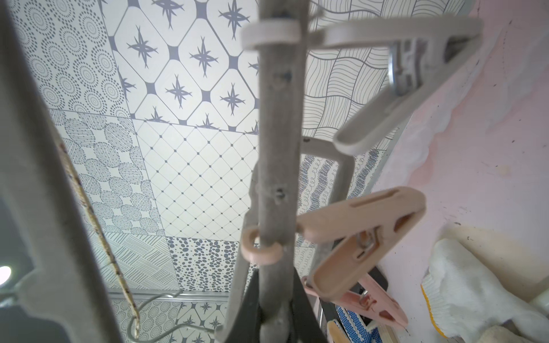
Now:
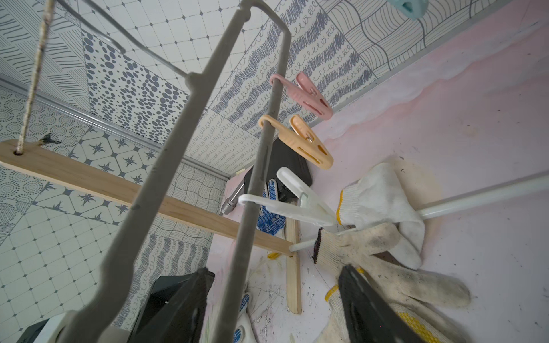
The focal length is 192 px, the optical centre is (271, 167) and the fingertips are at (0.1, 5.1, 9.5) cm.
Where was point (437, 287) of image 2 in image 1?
out of view
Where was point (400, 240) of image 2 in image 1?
out of view
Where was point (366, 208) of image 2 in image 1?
[458, 308]
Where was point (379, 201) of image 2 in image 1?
[464, 294]
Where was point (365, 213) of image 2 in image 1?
[460, 316]
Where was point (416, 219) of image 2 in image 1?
[527, 310]
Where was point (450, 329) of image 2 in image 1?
out of view
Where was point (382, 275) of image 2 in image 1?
out of view
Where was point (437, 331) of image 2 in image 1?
out of view
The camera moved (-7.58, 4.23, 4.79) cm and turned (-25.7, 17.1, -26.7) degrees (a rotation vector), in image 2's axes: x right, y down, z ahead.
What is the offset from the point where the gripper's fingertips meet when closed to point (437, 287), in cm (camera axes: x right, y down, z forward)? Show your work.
Match in image 1: out of view, so can't triangulate
Depth ≈ 23.4 cm
Right of the camera ≈ 20.3 cm
Down from the camera ≈ 13.6 cm
Offset = (right, down, depth) - fingertips = (20.3, 13.6, 23.4) - (0.1, 5.1, 9.5) = (20.2, 8.5, 13.9) cm
Would the fingertips close on that exact spot? no
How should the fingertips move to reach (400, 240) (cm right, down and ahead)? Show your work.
Match in image 1: out of view, so can't triangulate
Depth ≈ 26.5 cm
Right of the camera ≈ 17.8 cm
Down from the camera ≈ 9.3 cm
Offset = (right, down, depth) - fingertips = (17.8, 9.3, 26.5) - (0.1, 5.1, 9.5) = (17.7, 4.2, 17.0) cm
Would the fingertips close on that exact spot? no
